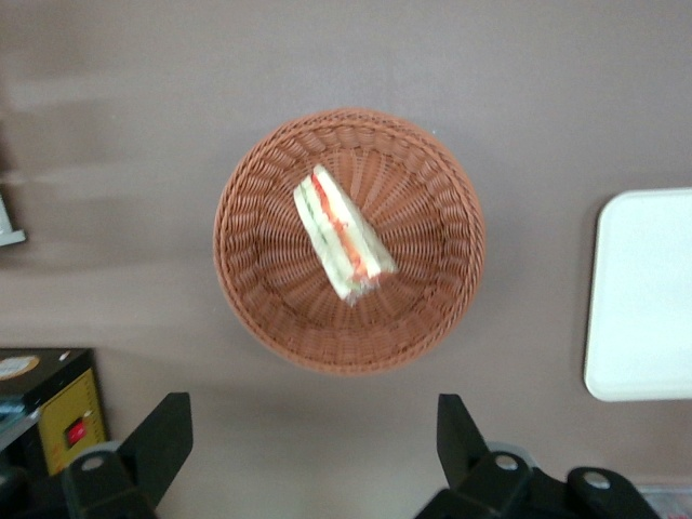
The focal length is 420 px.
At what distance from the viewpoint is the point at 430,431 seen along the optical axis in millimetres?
568

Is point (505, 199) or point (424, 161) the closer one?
point (424, 161)

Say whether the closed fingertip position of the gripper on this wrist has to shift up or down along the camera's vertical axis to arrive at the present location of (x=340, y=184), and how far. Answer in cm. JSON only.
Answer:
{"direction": "up", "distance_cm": 14.3}

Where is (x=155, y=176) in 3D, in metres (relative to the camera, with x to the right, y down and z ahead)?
(-0.230, -0.105, 0.496)

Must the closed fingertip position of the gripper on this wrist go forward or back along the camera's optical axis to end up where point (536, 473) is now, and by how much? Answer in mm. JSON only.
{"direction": "back", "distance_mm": 57}

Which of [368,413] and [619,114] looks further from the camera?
[368,413]

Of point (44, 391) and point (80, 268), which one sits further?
point (80, 268)

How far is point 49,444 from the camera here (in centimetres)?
47.0

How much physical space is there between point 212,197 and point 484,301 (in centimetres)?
35.5

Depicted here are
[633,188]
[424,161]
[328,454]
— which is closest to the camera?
[424,161]

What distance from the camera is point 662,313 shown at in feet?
1.687

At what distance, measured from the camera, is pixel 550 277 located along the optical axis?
0.509m

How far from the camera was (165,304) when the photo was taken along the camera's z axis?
21.07 inches

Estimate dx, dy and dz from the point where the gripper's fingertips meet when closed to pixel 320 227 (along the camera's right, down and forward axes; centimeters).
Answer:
(-1.6, -9.0, 25.7)

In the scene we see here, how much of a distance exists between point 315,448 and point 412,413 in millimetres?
144

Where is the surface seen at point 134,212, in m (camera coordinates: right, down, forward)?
(-0.260, -0.064, 0.507)

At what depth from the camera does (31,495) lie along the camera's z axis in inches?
3.92

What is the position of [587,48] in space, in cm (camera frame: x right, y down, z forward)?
(25.6, -23.3, 44.6)

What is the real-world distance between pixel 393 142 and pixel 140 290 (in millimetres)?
363

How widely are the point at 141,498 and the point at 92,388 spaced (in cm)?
55.7

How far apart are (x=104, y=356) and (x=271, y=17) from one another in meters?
0.471

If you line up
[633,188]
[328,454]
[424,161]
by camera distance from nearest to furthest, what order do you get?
[424,161]
[633,188]
[328,454]

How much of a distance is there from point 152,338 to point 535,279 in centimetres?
49.3

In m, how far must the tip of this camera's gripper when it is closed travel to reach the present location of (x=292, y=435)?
0.456

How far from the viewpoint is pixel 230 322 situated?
1.767 feet

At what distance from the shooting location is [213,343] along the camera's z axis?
1.793 ft

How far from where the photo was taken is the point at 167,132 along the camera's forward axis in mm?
482
